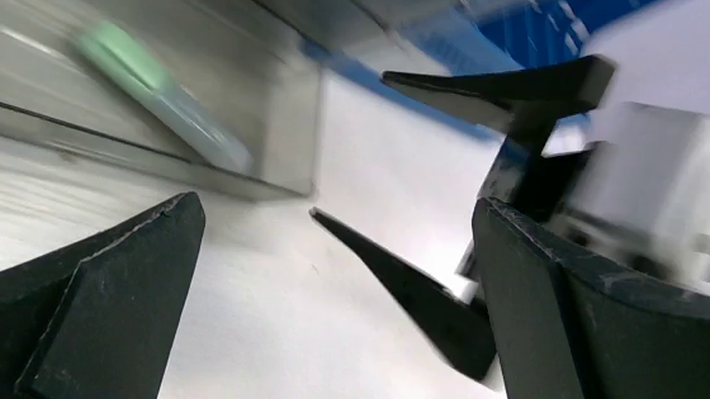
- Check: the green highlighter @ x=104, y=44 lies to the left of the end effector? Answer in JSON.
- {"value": true}
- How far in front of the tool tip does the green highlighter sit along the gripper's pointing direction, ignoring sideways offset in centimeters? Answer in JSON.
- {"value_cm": 12.1}
